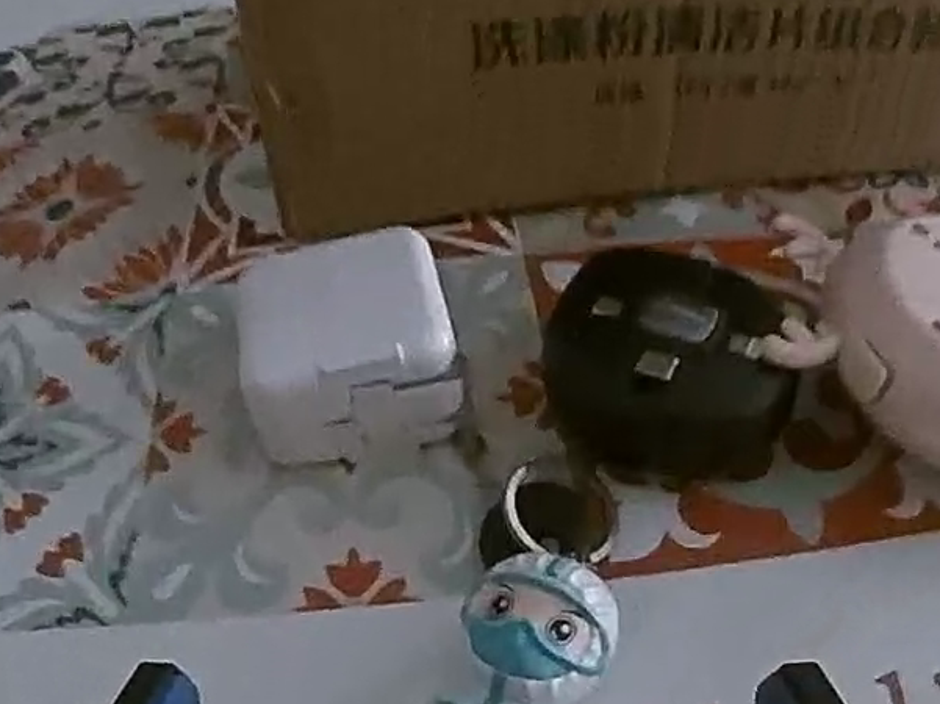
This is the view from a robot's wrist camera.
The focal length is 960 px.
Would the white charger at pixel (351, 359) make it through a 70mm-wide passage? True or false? true
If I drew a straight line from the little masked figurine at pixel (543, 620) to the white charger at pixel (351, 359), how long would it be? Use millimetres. 66mm
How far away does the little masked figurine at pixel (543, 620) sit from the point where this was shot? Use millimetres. 151mm
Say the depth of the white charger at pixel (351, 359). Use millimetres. 185mm
